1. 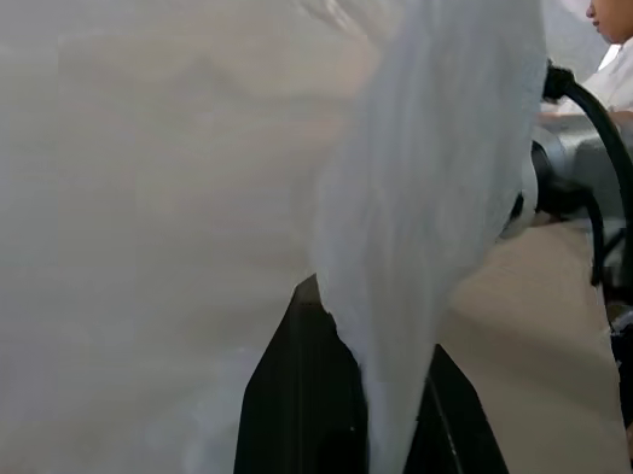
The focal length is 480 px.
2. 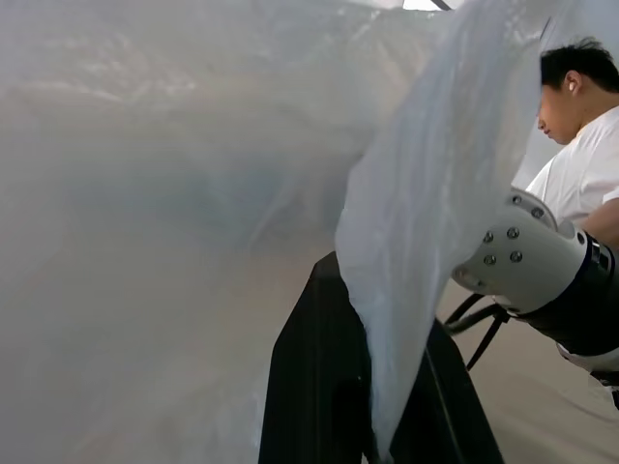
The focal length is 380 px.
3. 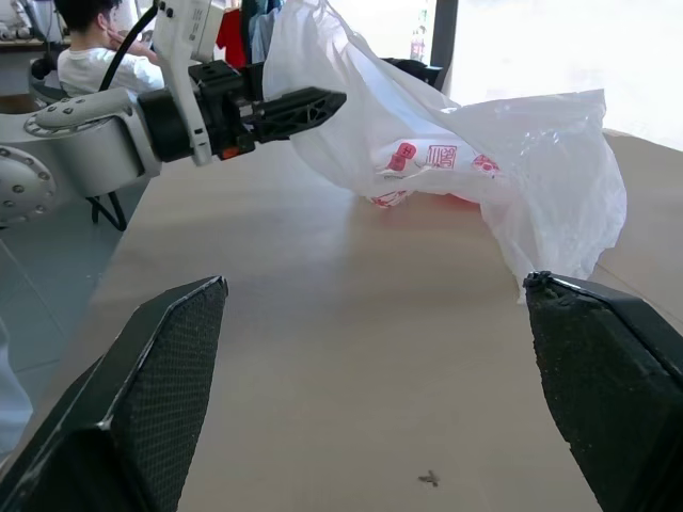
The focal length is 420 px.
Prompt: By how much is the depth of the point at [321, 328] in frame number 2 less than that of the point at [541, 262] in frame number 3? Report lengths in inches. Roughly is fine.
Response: 9 in

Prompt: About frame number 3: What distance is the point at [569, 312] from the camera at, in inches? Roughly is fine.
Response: 3 in

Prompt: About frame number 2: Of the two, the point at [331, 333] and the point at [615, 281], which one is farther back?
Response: the point at [615, 281]

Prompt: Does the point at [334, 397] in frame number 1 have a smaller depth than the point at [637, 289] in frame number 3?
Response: yes

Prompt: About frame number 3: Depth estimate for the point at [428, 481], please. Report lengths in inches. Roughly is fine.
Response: 7 in

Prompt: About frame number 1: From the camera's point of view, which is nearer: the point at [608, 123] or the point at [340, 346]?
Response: the point at [340, 346]

